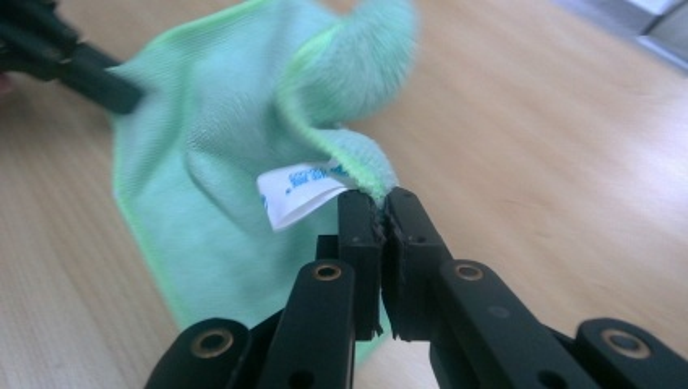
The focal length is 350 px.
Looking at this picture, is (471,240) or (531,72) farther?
(531,72)

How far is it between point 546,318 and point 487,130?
136mm

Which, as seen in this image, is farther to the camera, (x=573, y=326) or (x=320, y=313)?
(x=573, y=326)

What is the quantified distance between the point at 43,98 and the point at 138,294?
0.603 ft

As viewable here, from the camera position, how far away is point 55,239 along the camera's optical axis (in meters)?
0.21

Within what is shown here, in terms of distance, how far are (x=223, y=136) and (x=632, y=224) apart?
271 millimetres

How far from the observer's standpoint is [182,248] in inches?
8.18

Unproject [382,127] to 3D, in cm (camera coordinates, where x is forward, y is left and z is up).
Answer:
(26.1, -2.9, 5.0)

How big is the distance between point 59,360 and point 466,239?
230 mm

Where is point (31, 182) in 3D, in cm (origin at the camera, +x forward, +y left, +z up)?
(22.7, 20.2, 0.8)

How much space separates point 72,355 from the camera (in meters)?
0.18

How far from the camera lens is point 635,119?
0.905 ft

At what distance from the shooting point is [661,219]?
0.23 m

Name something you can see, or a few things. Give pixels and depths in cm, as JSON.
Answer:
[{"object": "smooth white label", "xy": [296, 193], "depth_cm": 16.2}]

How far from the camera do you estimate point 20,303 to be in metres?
0.19

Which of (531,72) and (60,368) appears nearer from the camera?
(60,368)

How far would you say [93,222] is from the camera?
21.4 centimetres

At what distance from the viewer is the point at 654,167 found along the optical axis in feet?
0.83
